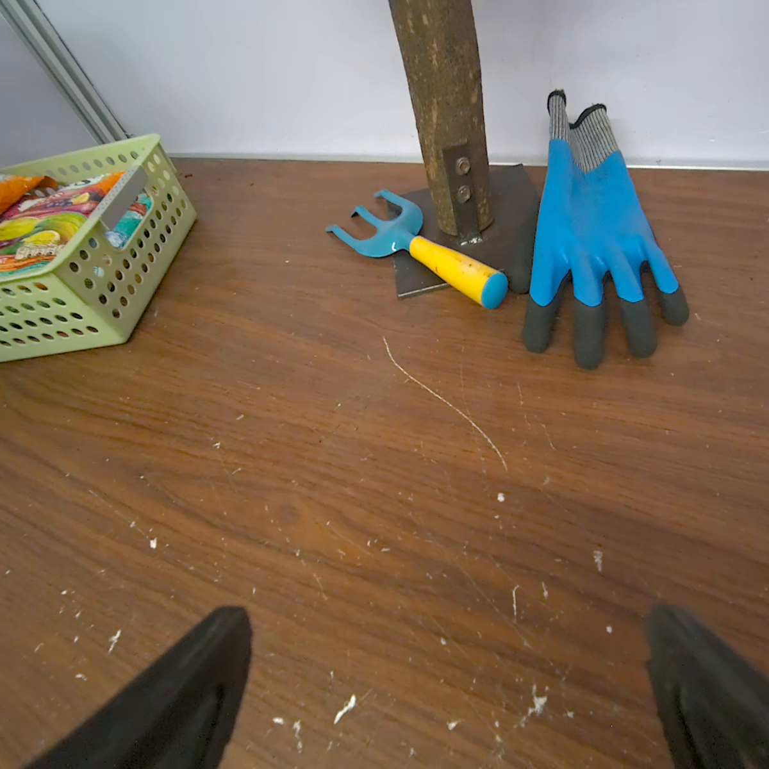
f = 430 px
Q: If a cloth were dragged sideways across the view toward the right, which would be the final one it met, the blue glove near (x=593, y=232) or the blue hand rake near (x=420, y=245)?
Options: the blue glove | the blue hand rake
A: the blue glove
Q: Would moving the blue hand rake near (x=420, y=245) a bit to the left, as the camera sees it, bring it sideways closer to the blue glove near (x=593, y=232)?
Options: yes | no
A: no
